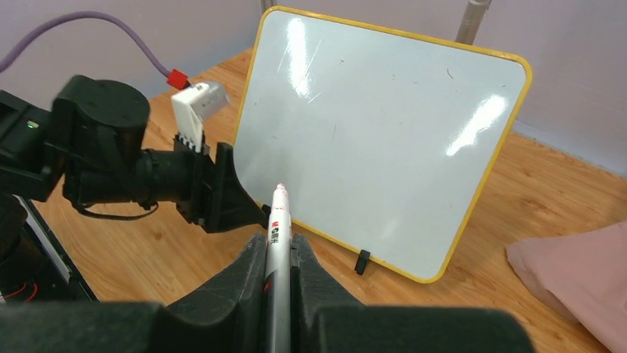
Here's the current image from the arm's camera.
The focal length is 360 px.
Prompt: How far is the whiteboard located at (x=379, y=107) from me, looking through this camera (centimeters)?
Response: The whiteboard located at (x=379, y=107) sits about 43.9cm away.

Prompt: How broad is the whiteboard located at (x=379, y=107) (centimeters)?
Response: Roughly 33.9cm.

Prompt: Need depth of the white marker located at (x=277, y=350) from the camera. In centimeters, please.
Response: I'd estimate 9.0cm.

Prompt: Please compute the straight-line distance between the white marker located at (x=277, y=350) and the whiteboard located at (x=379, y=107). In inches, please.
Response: Estimated: 15.5in.

